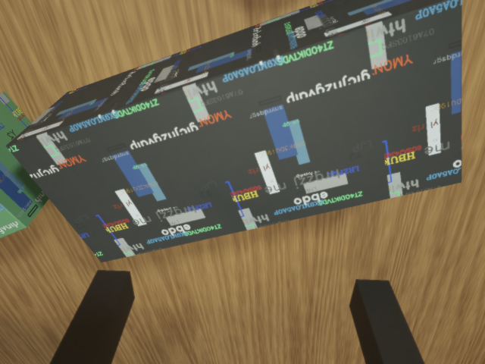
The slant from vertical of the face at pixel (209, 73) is 0°.
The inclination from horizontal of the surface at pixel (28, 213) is 90°.
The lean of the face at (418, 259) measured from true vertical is 90°.
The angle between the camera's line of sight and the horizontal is 54°.
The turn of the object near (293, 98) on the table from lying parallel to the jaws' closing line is 20°.
